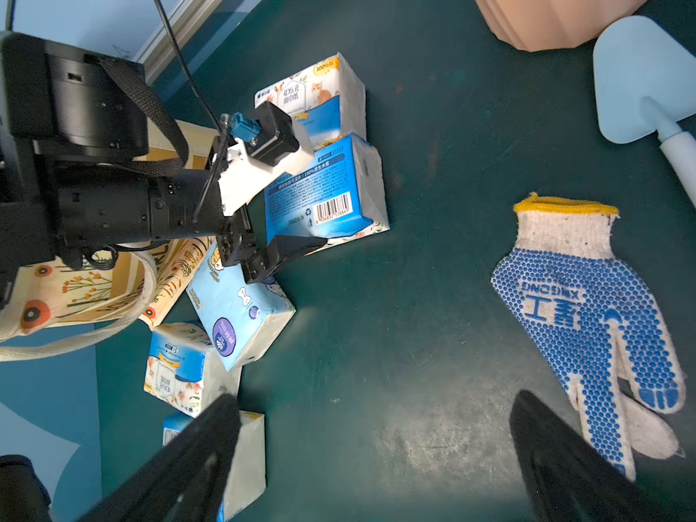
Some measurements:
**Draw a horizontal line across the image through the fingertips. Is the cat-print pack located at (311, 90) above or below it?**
above

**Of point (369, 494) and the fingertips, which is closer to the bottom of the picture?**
point (369, 494)

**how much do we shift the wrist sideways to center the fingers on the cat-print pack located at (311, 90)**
left by 2.6 inches

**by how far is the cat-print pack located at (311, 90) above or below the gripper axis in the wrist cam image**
up by 3.5 inches

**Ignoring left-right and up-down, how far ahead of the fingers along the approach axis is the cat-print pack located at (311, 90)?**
about 12.3 inches

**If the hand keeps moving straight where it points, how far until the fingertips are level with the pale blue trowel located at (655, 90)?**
about 8.0 inches

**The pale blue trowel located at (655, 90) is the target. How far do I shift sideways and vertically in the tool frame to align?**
right by 9.1 inches, up by 3.5 inches

